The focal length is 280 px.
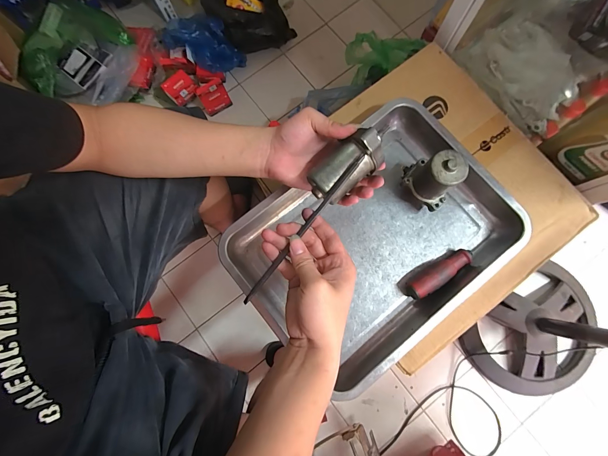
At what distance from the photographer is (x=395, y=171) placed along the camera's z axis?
0.473 metres

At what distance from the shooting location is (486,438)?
80.6 cm

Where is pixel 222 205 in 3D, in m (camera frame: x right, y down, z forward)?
(-0.185, -0.053, 0.649)

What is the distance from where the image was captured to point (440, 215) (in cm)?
46.1

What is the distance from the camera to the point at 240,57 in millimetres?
941

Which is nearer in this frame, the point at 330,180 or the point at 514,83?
the point at 330,180

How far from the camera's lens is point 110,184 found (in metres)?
0.403

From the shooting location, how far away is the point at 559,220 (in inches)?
17.73

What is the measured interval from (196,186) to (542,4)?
0.746 m

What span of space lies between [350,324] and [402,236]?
6.36 inches

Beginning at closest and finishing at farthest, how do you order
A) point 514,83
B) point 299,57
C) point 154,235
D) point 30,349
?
1. point 30,349
2. point 154,235
3. point 514,83
4. point 299,57

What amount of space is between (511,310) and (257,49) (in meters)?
1.164

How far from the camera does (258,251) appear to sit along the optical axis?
45.8 cm

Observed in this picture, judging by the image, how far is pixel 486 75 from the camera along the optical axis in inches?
20.96

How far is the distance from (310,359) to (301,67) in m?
1.013

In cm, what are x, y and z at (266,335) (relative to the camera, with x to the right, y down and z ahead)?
(-11.3, 32.4, 85.2)

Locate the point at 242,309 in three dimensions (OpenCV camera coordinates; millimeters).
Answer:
(-193, 252, 883)

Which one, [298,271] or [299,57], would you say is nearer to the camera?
[298,271]

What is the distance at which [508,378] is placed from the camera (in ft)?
2.671

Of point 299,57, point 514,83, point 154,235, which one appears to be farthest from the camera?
point 299,57

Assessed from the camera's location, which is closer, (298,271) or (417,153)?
(298,271)

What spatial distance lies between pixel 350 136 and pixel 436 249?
0.243 m

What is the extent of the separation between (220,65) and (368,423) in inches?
47.21
